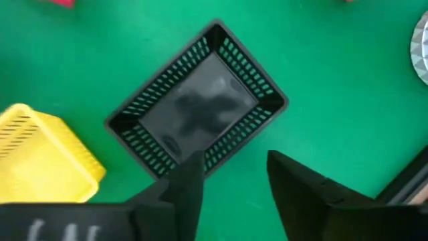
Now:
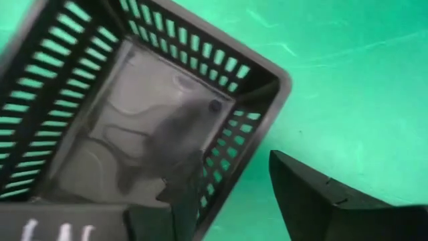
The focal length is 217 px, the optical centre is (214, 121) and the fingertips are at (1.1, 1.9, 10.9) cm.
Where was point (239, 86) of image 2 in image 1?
[264, 96]
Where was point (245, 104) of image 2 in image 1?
[264, 105]
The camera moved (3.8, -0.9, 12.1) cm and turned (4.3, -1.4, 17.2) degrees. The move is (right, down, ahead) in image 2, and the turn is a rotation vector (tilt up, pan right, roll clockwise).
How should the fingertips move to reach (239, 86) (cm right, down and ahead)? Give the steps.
In image 1: (264, 96)
Lens distortion: small, but the shift is too small to rely on once the turn is undone
Estimated depth ≈ 13.0 cm
Right of the camera = (x - centre x) × depth / focal length = (239 - 214) × 13.0 / 217 = 1.5 cm
Down from the camera = (y - centre y) × depth / focal length = (86 - 121) × 13.0 / 217 = -2.1 cm
From the fingertips = (right, down, depth) - fingertips = (1.5, -2.1, 13.0) - (1.1, 1.9, 10.9) = (0.4, -4.0, 2.1) cm
Between the fingers? no
